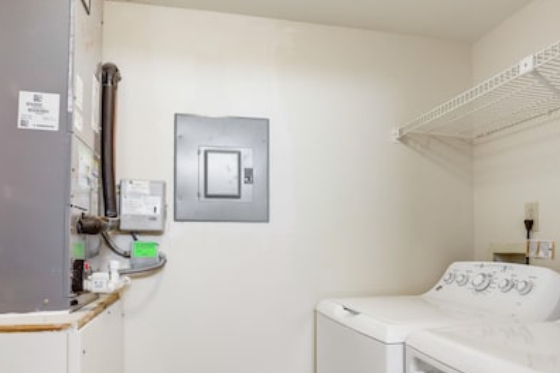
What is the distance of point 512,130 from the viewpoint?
1.86 meters

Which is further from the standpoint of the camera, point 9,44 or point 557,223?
point 557,223

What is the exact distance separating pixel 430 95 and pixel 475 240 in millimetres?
758

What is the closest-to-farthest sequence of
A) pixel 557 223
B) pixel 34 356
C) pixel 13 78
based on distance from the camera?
pixel 34 356, pixel 13 78, pixel 557 223

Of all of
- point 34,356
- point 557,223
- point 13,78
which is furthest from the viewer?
point 557,223

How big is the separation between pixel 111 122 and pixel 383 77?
123cm

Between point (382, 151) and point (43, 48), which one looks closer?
point (43, 48)

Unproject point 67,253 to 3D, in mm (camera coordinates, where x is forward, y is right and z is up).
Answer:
(1171, -571, -187)

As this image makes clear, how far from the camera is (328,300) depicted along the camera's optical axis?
5.78 feet

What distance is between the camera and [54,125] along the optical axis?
123cm

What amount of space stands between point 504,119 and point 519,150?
0.15m

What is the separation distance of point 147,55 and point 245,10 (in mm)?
461

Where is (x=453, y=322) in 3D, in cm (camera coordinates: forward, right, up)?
(119, 52, -41)

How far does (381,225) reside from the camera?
1.95m

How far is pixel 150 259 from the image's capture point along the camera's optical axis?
1.73m

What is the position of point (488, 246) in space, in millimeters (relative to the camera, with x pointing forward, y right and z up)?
(1920, 993, -287)

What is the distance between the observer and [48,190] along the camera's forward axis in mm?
1195

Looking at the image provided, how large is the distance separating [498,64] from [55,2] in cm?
178

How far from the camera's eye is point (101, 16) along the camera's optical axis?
1.81m

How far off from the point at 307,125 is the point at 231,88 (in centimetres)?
37

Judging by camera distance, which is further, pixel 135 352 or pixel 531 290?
pixel 135 352

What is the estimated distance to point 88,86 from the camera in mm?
1512

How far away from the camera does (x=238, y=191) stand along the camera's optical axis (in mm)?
1857
